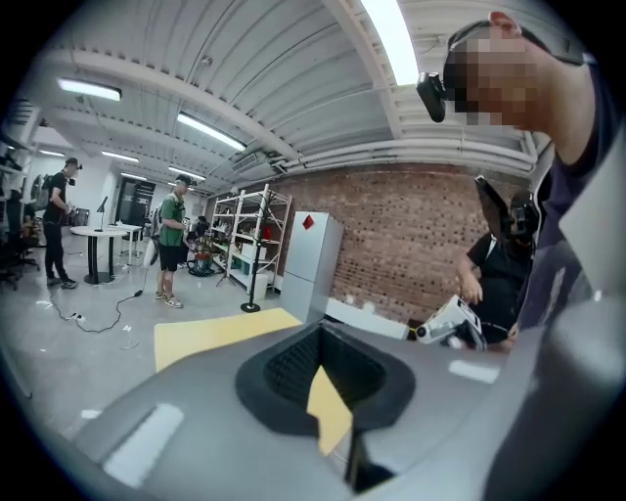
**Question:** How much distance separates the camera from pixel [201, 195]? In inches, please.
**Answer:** 197.6

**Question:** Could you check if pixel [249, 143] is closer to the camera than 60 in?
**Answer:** no

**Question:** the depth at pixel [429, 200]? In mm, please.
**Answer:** 1541

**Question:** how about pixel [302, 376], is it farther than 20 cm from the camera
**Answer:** no

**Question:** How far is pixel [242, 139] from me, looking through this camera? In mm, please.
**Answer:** 2346

